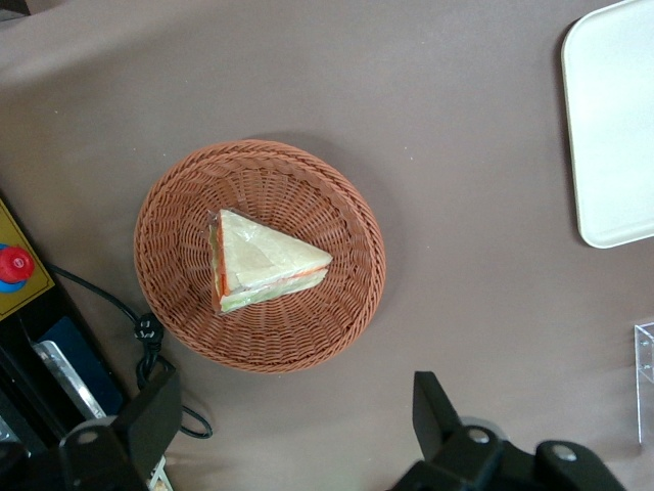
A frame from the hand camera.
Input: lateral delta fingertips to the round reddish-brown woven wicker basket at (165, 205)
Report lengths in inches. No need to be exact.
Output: left by 7 inches
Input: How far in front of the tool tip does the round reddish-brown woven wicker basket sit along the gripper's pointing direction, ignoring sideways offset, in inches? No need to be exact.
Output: 12 inches
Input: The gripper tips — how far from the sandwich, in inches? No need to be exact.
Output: 11 inches
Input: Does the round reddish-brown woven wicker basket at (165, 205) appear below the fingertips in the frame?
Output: no
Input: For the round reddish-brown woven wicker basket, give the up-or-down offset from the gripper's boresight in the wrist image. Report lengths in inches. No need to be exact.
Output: up by 2 inches
